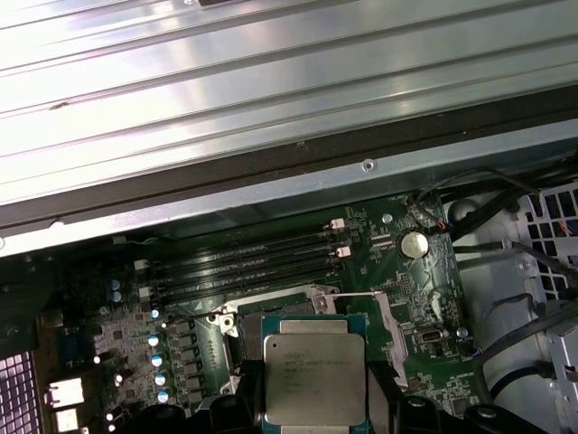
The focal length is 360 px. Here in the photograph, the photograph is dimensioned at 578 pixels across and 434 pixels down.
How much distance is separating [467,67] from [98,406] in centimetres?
39.7

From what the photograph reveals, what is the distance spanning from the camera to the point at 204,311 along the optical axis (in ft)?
0.894

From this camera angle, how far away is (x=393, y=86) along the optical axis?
29.9 cm

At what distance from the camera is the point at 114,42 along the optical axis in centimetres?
31.4

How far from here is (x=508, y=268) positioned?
0.925 feet

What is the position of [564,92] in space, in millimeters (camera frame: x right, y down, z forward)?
(97, -45, 124)

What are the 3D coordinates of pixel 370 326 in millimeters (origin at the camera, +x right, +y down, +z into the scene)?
(62, 78, 267)

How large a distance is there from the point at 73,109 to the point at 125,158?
66 millimetres

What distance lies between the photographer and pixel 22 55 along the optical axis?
1.039 feet

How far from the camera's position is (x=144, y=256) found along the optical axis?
0.908 ft

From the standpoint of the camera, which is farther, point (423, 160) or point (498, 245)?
point (498, 245)

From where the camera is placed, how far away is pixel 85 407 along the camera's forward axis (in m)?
0.251

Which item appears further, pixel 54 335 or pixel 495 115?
pixel 54 335

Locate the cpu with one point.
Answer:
(314, 380)

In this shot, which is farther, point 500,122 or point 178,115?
point 178,115

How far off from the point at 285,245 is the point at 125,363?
0.500ft

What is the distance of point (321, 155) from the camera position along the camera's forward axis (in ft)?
0.416

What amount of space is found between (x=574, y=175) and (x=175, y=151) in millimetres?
301
